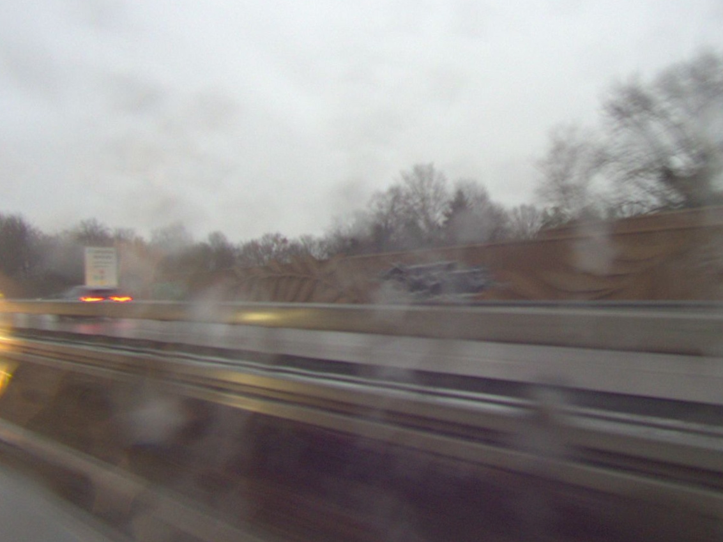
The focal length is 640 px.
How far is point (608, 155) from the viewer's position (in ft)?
124

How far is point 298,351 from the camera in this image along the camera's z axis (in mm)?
14201

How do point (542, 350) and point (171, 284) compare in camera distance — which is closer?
point (542, 350)

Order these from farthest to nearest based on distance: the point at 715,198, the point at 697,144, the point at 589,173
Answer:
the point at 589,173 > the point at 715,198 > the point at 697,144

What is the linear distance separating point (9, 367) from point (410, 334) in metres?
9.58

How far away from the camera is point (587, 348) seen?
10.2 ft

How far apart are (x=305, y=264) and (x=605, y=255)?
74.9 feet

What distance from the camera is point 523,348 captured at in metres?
3.45

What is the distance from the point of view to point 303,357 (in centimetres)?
1272

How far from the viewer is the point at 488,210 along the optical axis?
7449cm

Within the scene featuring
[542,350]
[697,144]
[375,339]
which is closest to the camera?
[542,350]

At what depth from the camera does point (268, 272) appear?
45471 millimetres

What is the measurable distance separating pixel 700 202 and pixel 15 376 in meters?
36.8

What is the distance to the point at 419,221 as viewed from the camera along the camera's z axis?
79591 mm

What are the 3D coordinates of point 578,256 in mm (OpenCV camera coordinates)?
(7738, -504, 21981)

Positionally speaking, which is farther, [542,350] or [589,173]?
[589,173]

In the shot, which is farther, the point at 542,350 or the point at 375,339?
the point at 375,339

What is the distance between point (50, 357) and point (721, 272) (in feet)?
55.9

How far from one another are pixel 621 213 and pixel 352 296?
17529mm

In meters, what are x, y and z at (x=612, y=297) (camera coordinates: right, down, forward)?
(8.52, 0.89, 20.73)

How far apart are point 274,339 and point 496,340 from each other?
2.34 meters

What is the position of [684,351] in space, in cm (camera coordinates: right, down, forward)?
(147, 35, 274)

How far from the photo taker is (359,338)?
170 inches
